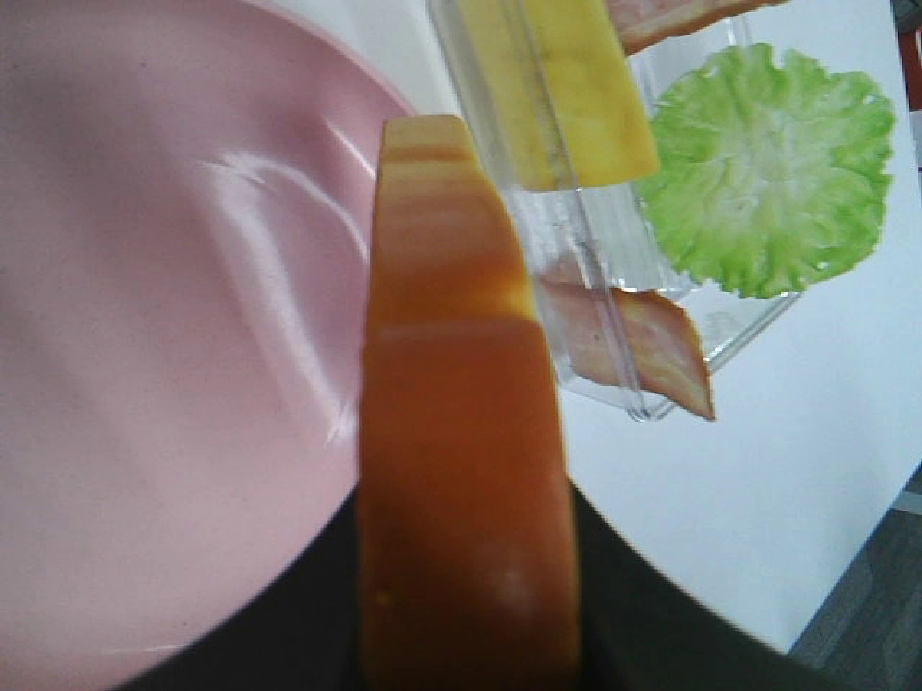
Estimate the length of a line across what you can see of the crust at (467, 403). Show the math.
Real size ≈ 1.9 cm
Edges: (362, 406), (558, 401)
Size in the image = √((558 - 362)² + (406 - 401)²) = 196 px
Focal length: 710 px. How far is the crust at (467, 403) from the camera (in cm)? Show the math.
Distance = focal length × real size / size in the image = 710 × 1.9 / 196 = 6.9 cm
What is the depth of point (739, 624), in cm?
41.4
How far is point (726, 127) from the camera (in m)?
0.328
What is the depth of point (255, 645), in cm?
6.6
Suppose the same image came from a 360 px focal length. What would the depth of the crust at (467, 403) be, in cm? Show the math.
Distance = focal length × real size / size in the image = 360 × 1.9 / 196 = 3.5 cm
